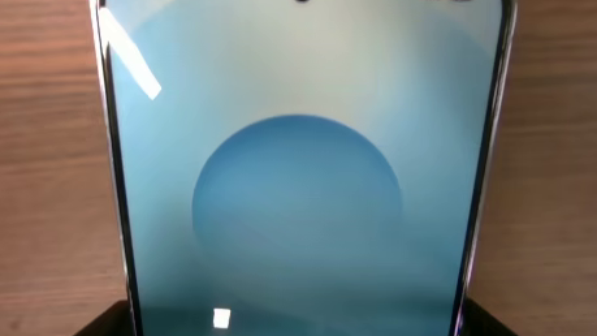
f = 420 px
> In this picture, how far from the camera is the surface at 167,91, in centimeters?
7.5 cm
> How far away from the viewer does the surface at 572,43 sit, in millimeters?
110 mm
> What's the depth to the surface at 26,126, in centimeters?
12.0 cm
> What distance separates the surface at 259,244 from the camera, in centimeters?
8.3 cm
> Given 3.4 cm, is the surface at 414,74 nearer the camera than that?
No
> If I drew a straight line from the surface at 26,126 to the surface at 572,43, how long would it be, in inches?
6.0 in
